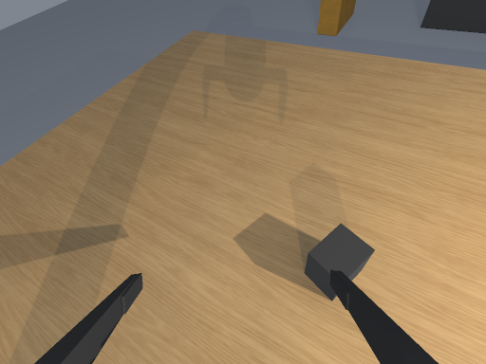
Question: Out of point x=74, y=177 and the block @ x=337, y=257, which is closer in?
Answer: The block @ x=337, y=257 is in front.

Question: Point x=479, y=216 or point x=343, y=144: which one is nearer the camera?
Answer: Point x=479, y=216 is in front.

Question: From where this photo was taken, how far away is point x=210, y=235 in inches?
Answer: About 12.0 in from the camera.

